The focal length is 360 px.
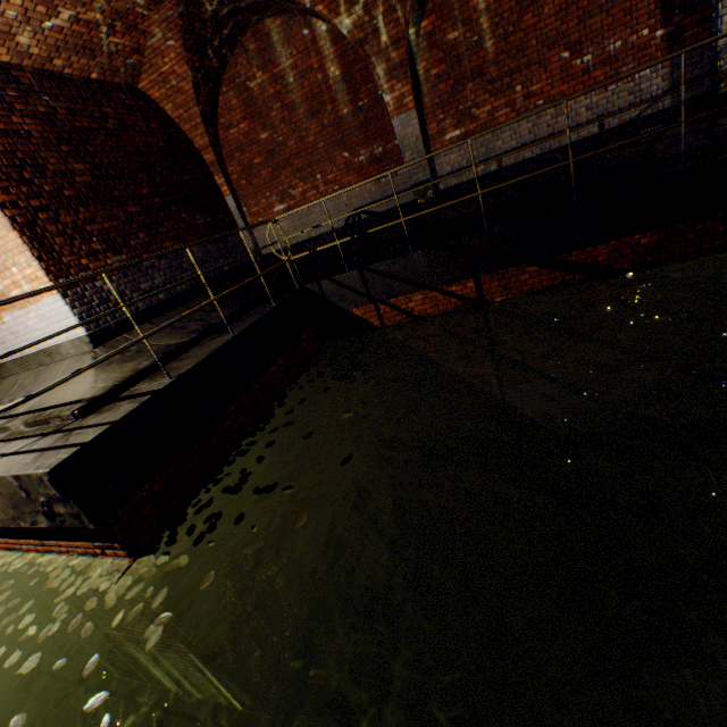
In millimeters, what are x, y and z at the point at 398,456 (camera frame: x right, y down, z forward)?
(801, 2141, 8406)

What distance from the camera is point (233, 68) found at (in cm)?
772

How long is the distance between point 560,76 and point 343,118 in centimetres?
405

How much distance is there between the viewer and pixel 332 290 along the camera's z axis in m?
7.00

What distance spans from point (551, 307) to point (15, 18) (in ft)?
28.2

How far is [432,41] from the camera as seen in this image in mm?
6609

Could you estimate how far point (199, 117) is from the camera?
7.81 meters

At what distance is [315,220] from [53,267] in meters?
5.25

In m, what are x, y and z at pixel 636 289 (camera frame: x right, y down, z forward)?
(4.22, -1.15, 5.62)

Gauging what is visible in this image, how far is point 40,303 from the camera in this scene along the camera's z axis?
5492 mm

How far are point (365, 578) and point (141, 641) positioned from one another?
3332 mm

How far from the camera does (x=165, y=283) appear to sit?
6973mm

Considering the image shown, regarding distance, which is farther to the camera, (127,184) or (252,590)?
(127,184)

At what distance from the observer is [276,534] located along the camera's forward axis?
17.5 ft

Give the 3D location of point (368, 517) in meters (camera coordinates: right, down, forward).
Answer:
(0.10, 3.11, 7.35)

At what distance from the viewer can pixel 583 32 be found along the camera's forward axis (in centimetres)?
602

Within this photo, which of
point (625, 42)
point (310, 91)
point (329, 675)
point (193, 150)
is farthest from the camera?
point (193, 150)

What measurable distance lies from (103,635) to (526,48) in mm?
11335

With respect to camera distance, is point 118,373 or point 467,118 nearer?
point 118,373

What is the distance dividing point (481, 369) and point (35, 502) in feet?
21.4

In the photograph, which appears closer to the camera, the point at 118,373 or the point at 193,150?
the point at 118,373

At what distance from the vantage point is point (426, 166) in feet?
24.3

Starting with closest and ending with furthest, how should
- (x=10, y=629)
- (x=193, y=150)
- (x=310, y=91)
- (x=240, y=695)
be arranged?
(x=10, y=629) → (x=240, y=695) → (x=310, y=91) → (x=193, y=150)
